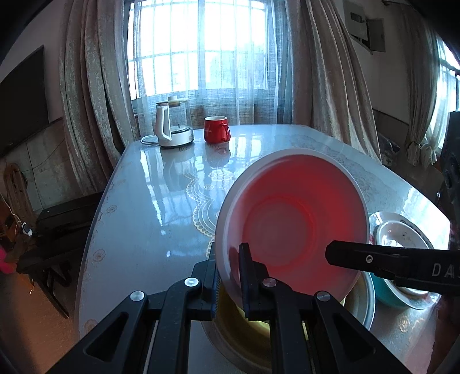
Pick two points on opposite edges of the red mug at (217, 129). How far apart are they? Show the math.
Real size ≈ 8.7 cm
Opposite edges: (203, 130), (229, 129)
Size in the image = √((229 - 203)² + (130 - 129)²) = 26 px
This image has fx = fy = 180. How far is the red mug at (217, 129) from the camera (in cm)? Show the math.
Distance from the camera = focal length × real size / size in the image = 180 × 8.7 / 26 = 60.2 cm
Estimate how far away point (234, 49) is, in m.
0.785
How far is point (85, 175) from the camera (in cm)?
86.6
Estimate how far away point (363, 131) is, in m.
1.059
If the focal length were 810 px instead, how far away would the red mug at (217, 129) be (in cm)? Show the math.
Distance from the camera = focal length × real size / size in the image = 810 × 8.7 / 26 = 271.0 cm
